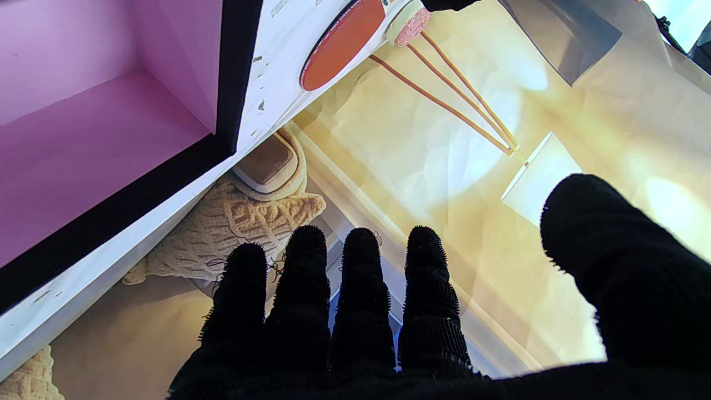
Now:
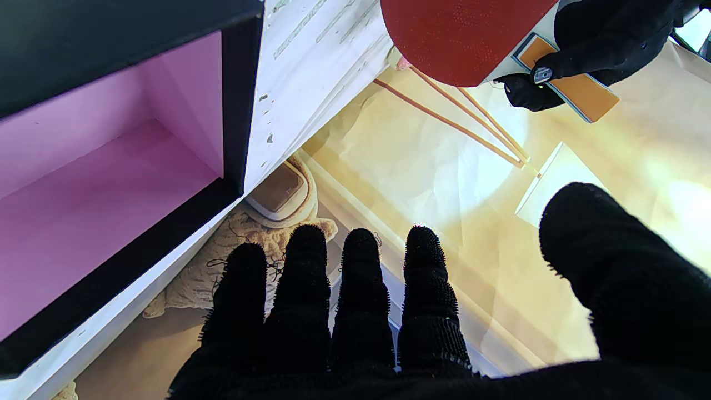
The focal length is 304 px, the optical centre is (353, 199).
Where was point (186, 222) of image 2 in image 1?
[175, 178]
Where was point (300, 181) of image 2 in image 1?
[290, 154]
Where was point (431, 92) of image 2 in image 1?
[427, 73]
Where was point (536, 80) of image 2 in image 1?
moved
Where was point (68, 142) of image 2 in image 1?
[48, 83]
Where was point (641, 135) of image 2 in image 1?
[626, 131]
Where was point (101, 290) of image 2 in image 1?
[83, 241]
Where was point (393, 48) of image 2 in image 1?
[392, 22]
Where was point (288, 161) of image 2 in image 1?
[277, 133]
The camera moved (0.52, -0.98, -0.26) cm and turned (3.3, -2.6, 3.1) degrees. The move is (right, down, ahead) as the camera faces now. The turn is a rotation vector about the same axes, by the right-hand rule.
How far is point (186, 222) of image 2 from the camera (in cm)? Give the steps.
Match in image 1: (175, 178)
Lens distortion: small
Corrected for the turn = (175, 178) rotated by (-3.3, 2.6, -3.1) degrees = (193, 205)
Disparity in y = 205 - 222 = -17 px
Pixels from centre = 205 - 199 = 6 px
Depth = (focal length * move down - pixels from centre * move ahead) / disparity = (304 * (-0.98) - 6 * (-0.26)) / (-17) = (-297.92 - (-1.56)) / (-17) = -296.36 / (-17) = 17.4 cm
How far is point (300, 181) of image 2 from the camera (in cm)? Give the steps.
Match in image 1: (290, 154)
Lens distortion: small
Corrected for the turn = (290, 154) rotated by (-3.3, 2.6, -3.1) degrees = (303, 175)
Disparity in y = 175 - 181 = -6 px, too small to triangulate
Depth ≈ 56.1 cm
